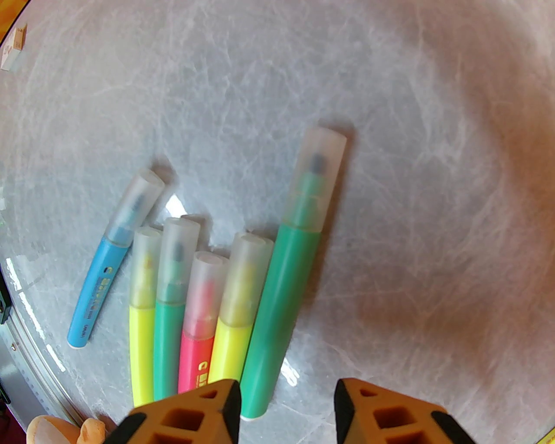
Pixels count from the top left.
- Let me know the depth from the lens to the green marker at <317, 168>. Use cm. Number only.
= 10.2
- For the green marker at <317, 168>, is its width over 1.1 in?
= Nope
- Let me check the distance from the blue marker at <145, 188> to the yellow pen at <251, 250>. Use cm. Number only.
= 5.3
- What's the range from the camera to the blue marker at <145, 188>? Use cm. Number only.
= 11.2
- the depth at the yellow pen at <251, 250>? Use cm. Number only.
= 10.9
